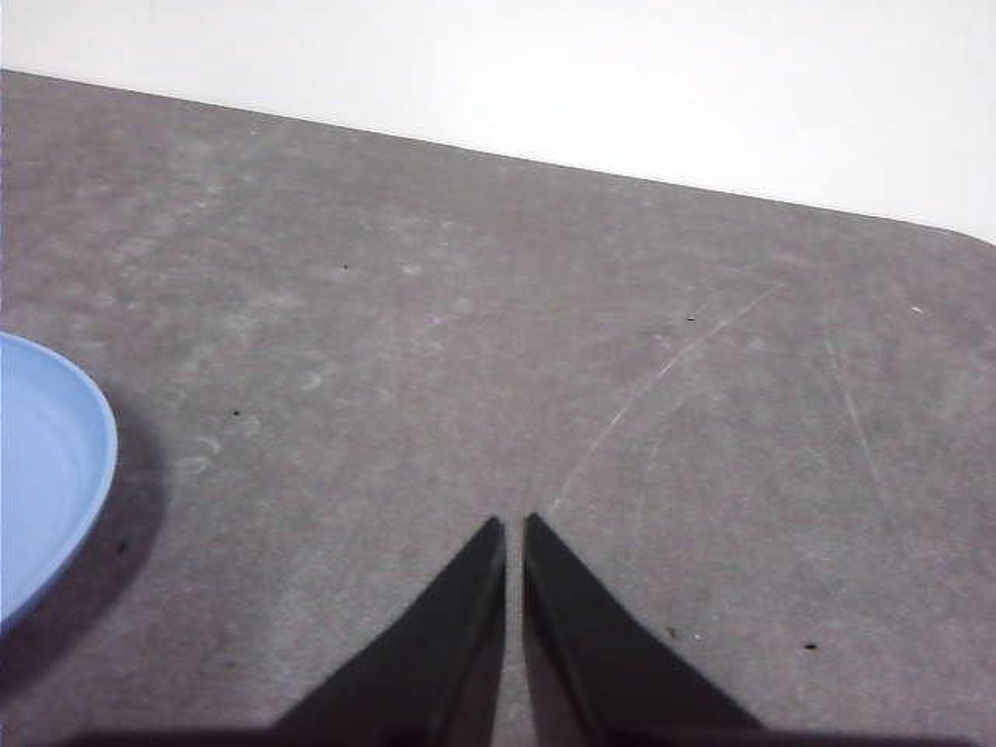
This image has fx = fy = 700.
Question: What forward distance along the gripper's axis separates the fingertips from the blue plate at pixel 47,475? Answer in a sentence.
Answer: Depth-wise, along the approach, the blue plate at pixel 47,475 lies in front of the fingers by 0.124m.

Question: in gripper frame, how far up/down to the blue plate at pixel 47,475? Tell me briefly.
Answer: Move 0.058m down.

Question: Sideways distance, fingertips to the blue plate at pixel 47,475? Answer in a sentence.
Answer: The sideways correction needed to align the end effector with the blue plate at pixel 47,475 is 0.171m left.

